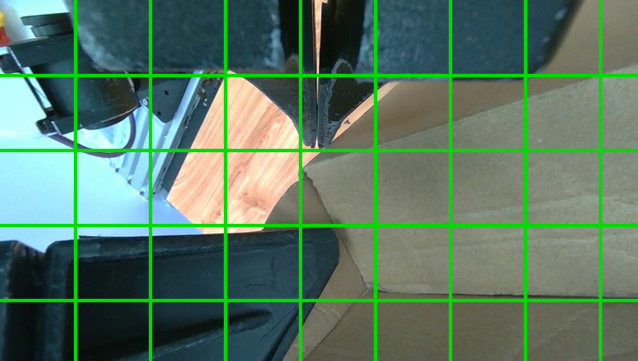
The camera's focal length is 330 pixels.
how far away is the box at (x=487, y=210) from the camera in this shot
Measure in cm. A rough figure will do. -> About 9 cm.
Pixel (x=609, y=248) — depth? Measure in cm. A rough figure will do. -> About 7 cm.
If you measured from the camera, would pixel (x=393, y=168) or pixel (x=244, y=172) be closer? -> Pixel (x=393, y=168).
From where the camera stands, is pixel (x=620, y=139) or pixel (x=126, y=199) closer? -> Pixel (x=620, y=139).
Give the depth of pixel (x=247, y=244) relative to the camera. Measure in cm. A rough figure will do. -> About 9 cm.
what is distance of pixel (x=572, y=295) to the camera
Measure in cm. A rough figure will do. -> About 8 cm.
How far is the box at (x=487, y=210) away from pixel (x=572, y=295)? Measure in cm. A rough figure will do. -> About 3 cm.
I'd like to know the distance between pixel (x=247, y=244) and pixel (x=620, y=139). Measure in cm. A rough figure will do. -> About 9 cm.
